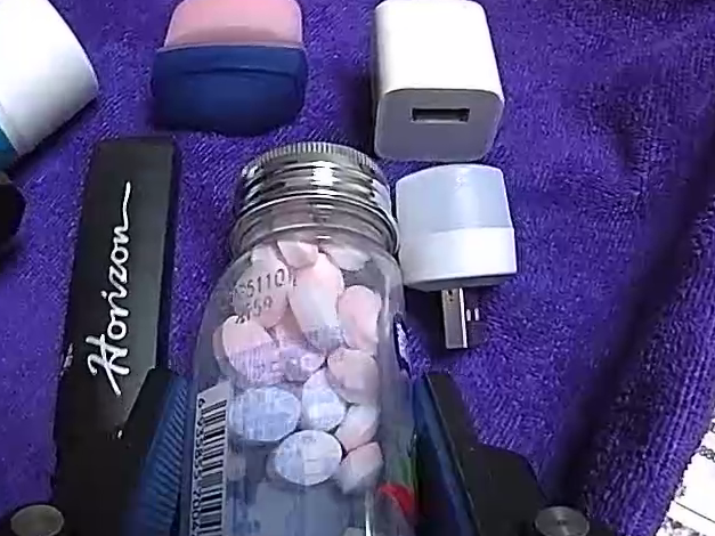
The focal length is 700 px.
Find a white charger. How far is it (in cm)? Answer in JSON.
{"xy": [439, 102], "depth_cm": 14.3}
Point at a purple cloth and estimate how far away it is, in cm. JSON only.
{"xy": [655, 55], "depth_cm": 15.2}
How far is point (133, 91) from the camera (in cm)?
17.6
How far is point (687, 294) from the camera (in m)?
0.111
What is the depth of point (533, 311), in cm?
13.9
